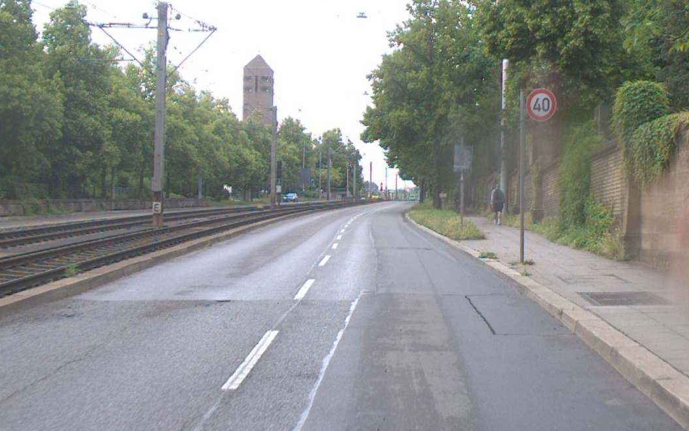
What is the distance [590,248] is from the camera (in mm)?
23291

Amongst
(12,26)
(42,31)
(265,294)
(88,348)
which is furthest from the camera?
(42,31)

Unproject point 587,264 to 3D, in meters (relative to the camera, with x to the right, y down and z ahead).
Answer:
(4.24, 0.82, 18.23)

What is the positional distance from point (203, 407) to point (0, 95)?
53.9m

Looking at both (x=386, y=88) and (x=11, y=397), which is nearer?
(x=11, y=397)

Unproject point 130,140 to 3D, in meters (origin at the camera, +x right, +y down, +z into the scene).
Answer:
(-15.96, -5.34, 81.09)

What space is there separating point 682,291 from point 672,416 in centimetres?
677

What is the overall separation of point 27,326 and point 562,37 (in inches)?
1280

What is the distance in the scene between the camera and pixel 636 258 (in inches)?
768

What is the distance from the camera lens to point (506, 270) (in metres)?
17.6

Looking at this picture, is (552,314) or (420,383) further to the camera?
(552,314)

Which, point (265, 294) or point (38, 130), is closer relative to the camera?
point (265, 294)

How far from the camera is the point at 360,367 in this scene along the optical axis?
28.6ft

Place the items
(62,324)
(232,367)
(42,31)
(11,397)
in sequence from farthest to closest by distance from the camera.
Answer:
(42,31) → (62,324) → (232,367) → (11,397)

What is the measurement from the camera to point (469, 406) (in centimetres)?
729

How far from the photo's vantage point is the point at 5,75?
2298 inches

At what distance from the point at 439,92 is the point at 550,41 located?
122 feet

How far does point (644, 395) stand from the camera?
747 cm

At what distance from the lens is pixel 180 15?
39.5 meters

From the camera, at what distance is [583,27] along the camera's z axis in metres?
39.8

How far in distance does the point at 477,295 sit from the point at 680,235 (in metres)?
4.66

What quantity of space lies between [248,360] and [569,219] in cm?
1988

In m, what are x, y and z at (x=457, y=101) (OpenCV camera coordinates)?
(8.13, -7.87, 76.19)
